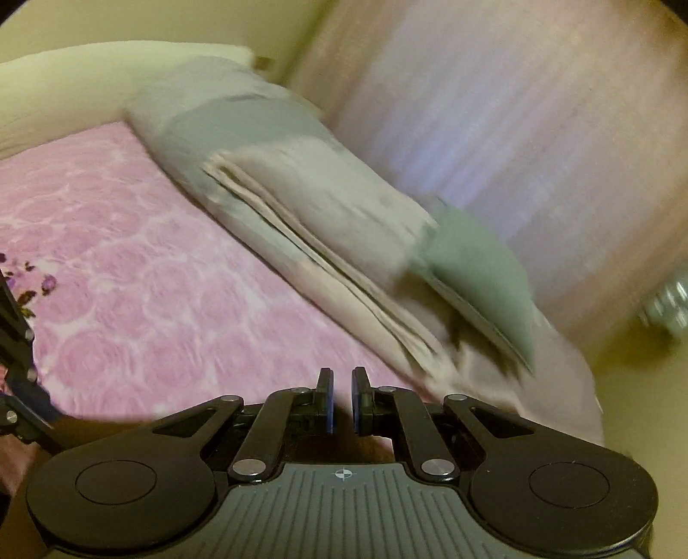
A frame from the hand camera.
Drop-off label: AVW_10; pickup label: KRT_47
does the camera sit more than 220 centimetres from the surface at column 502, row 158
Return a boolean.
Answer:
False
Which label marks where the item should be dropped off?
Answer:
The drop-off label is AVW_10.
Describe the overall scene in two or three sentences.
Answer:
The view shows a bed with a pink rose-patterned cover, with folded fabric in pale and grey tones piled along one side and a green cushion resting on it. A light curtain hangs behind the bed. A dark two-fingered gripper fills the bottom of the view.
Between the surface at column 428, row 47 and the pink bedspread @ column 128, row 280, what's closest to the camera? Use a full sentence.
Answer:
Looking at the surface at column 428, row 47 and the pink bedspread @ column 128, row 280, the camera sits closer to the pink bedspread @ column 128, row 280.
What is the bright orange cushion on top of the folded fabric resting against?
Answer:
The cushion on the folded fabric is green, not bright orange.
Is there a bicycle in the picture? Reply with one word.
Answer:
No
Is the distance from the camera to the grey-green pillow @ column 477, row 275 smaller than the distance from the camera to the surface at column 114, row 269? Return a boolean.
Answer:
False
